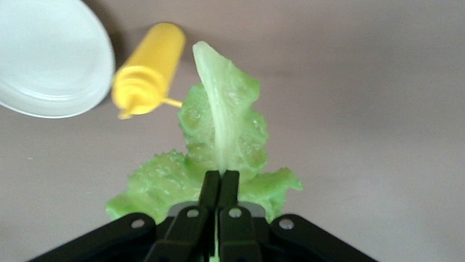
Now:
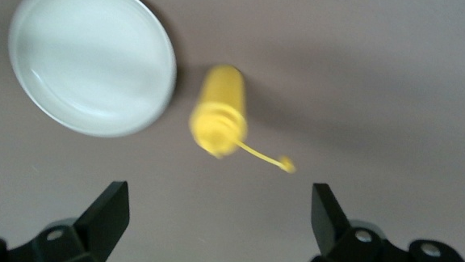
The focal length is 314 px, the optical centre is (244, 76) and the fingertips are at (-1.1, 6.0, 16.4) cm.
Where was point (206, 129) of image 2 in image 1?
[123, 94]
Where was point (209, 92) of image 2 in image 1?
[136, 55]
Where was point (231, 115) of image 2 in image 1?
[146, 75]
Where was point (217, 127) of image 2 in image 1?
[133, 89]
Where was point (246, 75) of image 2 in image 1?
[185, 28]
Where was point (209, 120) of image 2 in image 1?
[125, 84]
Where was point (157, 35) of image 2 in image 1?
[79, 9]
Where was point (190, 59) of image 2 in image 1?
[126, 25]
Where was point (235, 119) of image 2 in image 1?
[151, 77]
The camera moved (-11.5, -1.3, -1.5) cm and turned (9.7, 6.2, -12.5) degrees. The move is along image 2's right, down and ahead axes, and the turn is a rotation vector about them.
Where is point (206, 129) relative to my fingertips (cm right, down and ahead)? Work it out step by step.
Same point in image 1: (123, 94)
Lens distortion: small
With the camera's turn undone = (123, 94) rotated by (-9.7, -6.2, 12.5) degrees = (73, 118)
Parallax in x = 73 − 206 = -133 px
Pixels from centre = 73 − 244 = -171 px
Depth = (focal length × move right − pixels from centre × move ahead) / parallax = (314 × (-11.5) − (-171) × (-1.5)) / (-133) = (-3611 − 256.5) / (-133) = -3867.5 / (-133) = 29.1 cm
Right of the camera = (x − centre x) × depth / focal length = (206 − 244) × 29.1 / 314 = -3.5 cm
Down from the camera = (y − centre y) × depth / focal length = (129 − 76) × 29.1 / 314 = 4.9 cm
From the fingertips = (right, down, depth) − fingertips = (-3.5, 4.9, 29.1) − (-1.1, 6.0, 16.4) = (-2.4, -1.1, 12.7) cm
Between the fingers? no
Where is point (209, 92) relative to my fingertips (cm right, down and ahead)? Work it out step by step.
Same point in image 1: (136, 55)
Lens distortion: small
With the camera's turn undone = (136, 55) rotated by (-9.7, -6.2, 12.5) degrees = (99, 80)
Parallax in x = 99 − 209 = -110 px
Pixels from centre = 99 − 244 = -145 px
Depth = (focal length × move right − pixels from centre × move ahead) / parallax = (314 × (-11.5) − (-145) × (-1.5)) / (-110) = (-3611 − 217.5) / (-110) = -3828.5 / (-110) = 34.8 cm
Right of the camera = (x − centre x) × depth / focal length = (209 − 244) × 34.8 / 314 = -3.9 cm
Down from the camera = (y − centre y) × depth / focal length = (92 − 76) × 34.8 / 314 = 1.8 cm
From the fingertips = (right, down, depth) − fingertips = (-3.9, 1.8, 34.8) − (-1.1, 6.0, 16.4) = (-2.8, -4.2, 18.4) cm
Between the fingers? no
